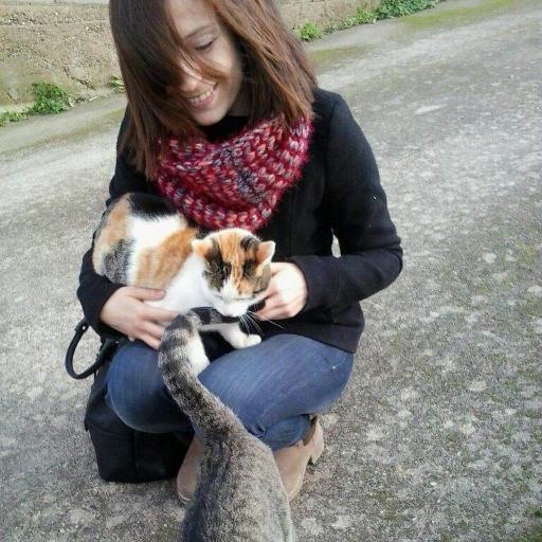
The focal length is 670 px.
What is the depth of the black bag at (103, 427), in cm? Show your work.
Opposite edges: (67, 348), (173, 478)
Actual size ≈ 40.3 cm
Size in pixels = √((173 - 67)² + (478 - 348)²) = 168 px
Depth = focal length · actual size / size in pixels = 670 · 40.3 / 168 = 160.7 cm
